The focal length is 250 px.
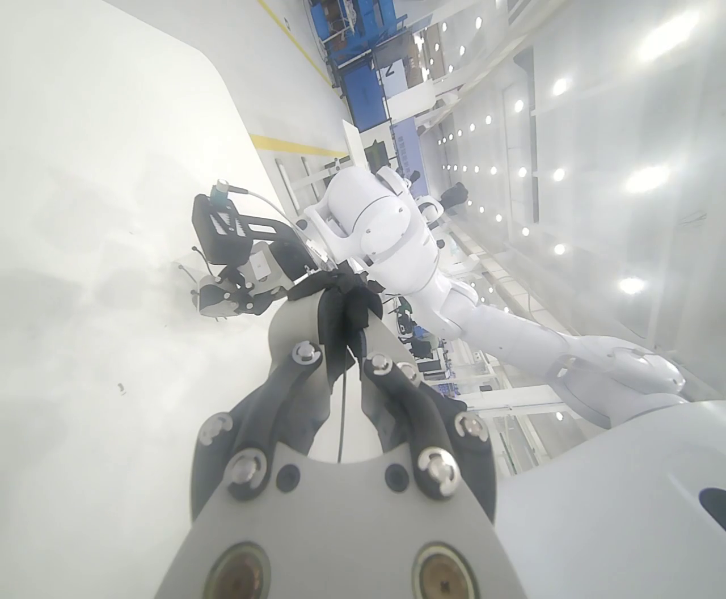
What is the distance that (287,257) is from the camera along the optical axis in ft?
0.987

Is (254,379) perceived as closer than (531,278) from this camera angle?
Yes

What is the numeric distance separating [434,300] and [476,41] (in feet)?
25.249

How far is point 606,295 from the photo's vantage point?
4.280 m

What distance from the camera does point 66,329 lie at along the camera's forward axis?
0.721ft

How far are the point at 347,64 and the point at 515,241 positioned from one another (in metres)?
5.110

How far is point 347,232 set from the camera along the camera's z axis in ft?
1.018

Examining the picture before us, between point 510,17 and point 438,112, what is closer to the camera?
point 510,17

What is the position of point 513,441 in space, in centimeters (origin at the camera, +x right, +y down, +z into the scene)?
(350.6, 307.2, 540.0)

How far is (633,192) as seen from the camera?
3.604 meters

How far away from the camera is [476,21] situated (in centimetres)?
519.4

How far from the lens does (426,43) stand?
562.3 cm

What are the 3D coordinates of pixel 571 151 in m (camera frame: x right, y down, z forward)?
(3.740, -2.461, 4.260)

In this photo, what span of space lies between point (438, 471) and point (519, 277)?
7034 mm

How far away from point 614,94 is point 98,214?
584.6cm

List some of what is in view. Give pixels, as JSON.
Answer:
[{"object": "thin black strip", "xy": [342, 421]}]

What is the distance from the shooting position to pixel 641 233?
3.623 m

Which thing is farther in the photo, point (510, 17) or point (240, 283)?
point (510, 17)
